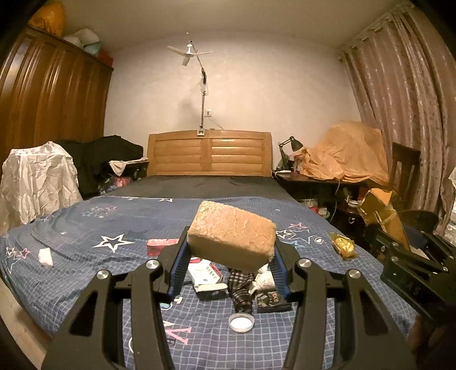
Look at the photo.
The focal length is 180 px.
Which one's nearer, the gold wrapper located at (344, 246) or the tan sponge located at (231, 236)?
tan sponge

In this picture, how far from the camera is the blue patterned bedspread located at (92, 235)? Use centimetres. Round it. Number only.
48

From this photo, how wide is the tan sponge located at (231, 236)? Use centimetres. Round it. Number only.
5

